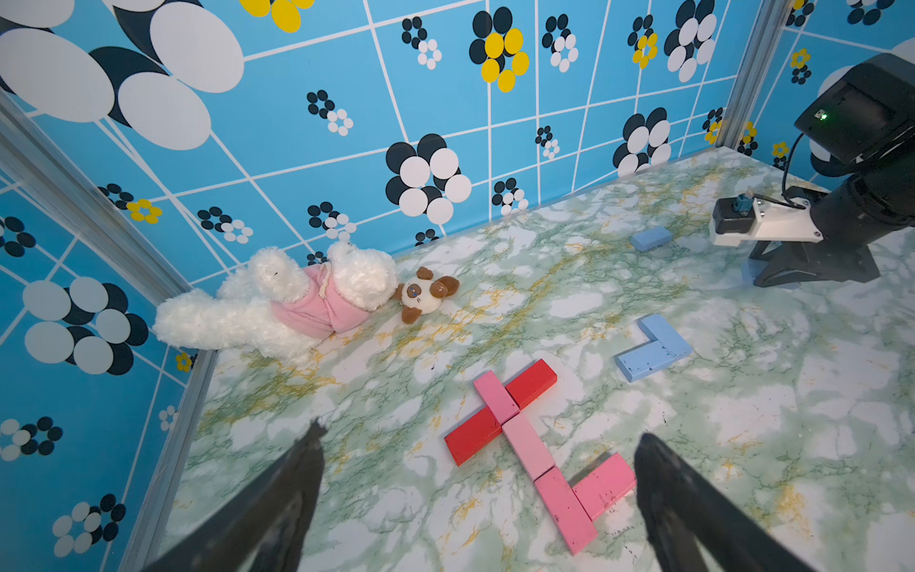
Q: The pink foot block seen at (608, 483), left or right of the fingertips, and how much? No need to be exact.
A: 5 inches to the right
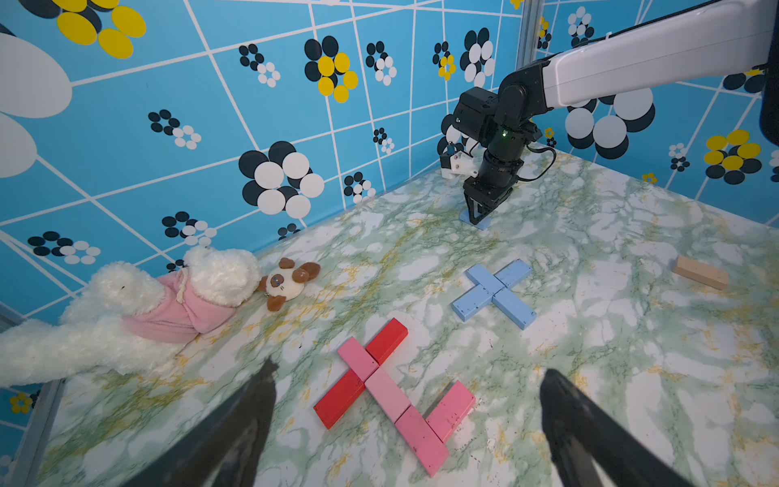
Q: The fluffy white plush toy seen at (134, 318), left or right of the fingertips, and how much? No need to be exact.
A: 14 inches to the left
